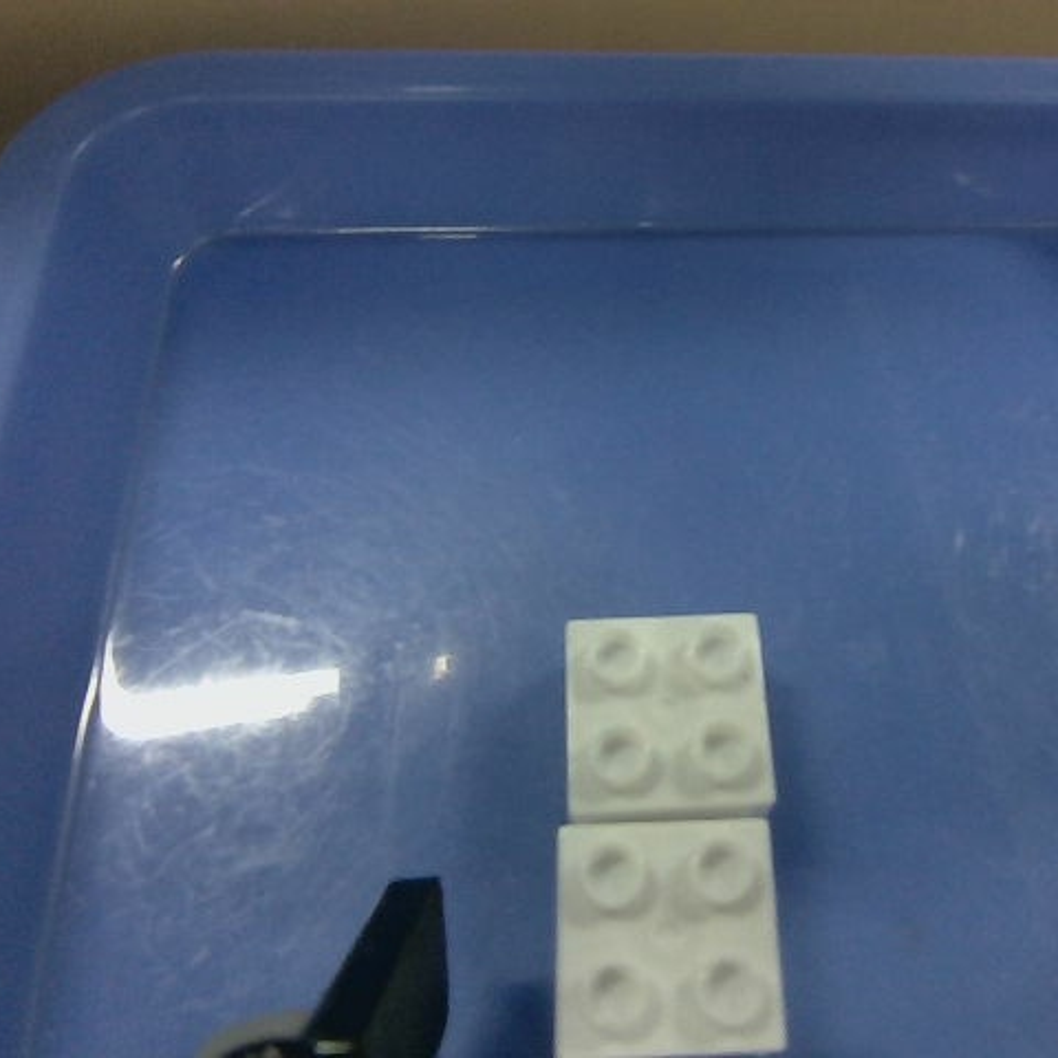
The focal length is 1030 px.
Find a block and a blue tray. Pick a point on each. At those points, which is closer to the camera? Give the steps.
Block: pixel (666, 904), depth ≈ 15.1 cm
Blue tray: pixel (389, 364), depth ≈ 21.7 cm
Depths: 15.1 < 21.7
Closer: block
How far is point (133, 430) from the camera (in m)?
0.20
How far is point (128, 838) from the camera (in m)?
0.17
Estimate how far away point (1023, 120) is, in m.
0.23
